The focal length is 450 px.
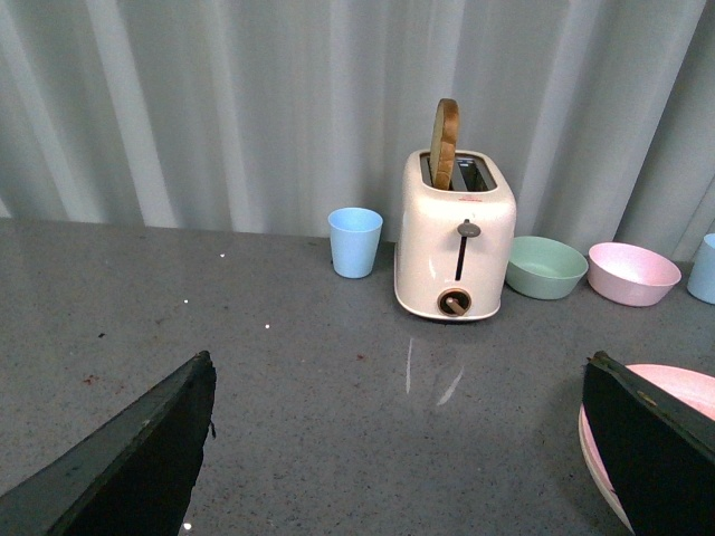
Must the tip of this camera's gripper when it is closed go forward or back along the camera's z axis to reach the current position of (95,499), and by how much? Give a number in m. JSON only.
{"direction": "back", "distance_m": 0.042}

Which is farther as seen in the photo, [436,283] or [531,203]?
[531,203]

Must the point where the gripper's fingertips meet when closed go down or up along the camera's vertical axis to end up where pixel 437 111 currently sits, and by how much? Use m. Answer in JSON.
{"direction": "up", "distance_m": 0.230}

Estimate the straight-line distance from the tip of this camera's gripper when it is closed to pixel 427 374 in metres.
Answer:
0.409

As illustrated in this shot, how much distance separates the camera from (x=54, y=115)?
666 mm

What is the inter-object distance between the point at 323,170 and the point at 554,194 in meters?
0.368

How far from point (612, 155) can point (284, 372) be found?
54.4 centimetres

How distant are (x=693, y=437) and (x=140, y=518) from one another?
0.296 ft

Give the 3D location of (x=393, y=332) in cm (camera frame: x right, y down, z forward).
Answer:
(4.5, 7.2, 55.5)

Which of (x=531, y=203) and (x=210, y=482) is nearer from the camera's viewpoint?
(x=210, y=482)

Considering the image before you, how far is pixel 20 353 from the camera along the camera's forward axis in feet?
1.657

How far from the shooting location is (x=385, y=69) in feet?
2.088

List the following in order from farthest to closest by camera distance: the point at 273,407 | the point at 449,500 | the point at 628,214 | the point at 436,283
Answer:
the point at 628,214
the point at 436,283
the point at 273,407
the point at 449,500

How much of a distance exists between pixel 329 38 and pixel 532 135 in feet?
1.024

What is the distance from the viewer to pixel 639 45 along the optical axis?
0.560 meters

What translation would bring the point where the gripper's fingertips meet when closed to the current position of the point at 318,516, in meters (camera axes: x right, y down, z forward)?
(-0.039, 0.172, 0.251)

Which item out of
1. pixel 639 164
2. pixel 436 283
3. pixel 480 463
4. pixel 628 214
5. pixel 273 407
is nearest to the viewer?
pixel 480 463

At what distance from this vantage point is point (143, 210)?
76.3 cm

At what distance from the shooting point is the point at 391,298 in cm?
61.7

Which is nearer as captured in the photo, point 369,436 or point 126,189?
point 369,436

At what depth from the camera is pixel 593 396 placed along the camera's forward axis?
95 millimetres

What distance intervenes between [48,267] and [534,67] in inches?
29.79

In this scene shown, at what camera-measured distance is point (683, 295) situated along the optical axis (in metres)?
0.655

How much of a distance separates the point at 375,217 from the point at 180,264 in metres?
0.308

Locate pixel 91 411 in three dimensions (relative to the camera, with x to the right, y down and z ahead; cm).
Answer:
(-26.2, 13.5, 43.5)

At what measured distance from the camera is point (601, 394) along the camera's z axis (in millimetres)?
91

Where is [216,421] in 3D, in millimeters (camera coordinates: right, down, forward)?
(-137, 142, 430)
